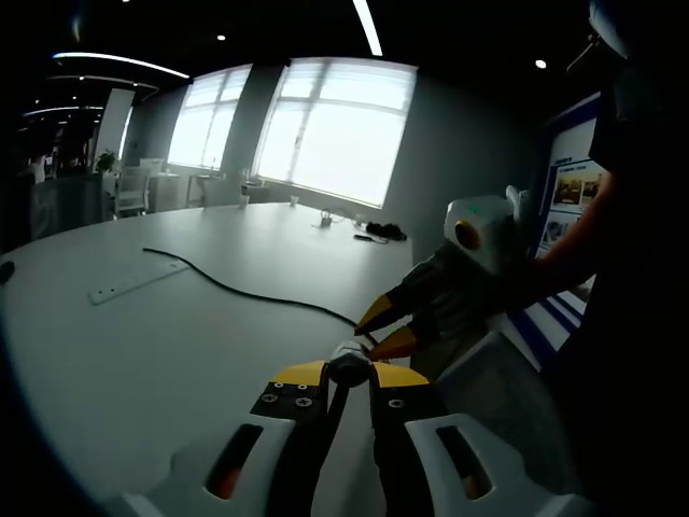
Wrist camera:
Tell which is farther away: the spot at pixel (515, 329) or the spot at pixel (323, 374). The spot at pixel (515, 329).
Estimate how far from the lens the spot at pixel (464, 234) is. ~0.6 ft.
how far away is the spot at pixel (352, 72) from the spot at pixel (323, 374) ~10.3 ft.
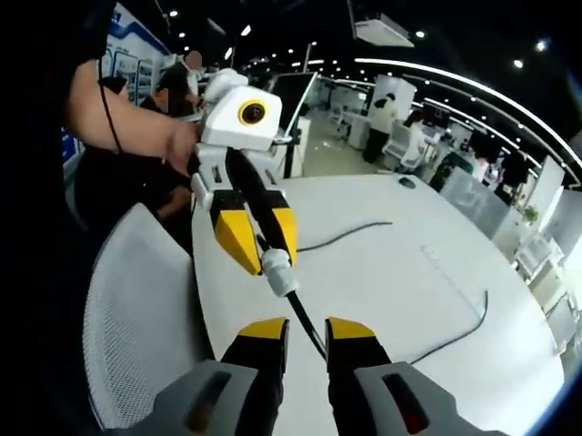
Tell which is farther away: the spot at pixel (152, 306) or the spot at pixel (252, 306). The spot at pixel (252, 306).
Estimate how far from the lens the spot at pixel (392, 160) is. ~8.6 ft.
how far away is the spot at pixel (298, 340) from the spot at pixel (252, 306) ~0.3 ft.
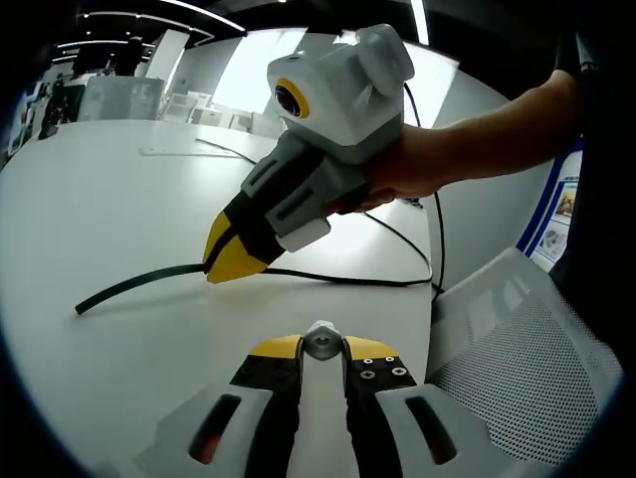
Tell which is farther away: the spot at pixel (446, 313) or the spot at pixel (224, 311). The spot at pixel (446, 313).
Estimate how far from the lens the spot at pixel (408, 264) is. ~1.3 ft.
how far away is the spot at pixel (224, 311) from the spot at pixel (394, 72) ~0.6 ft.
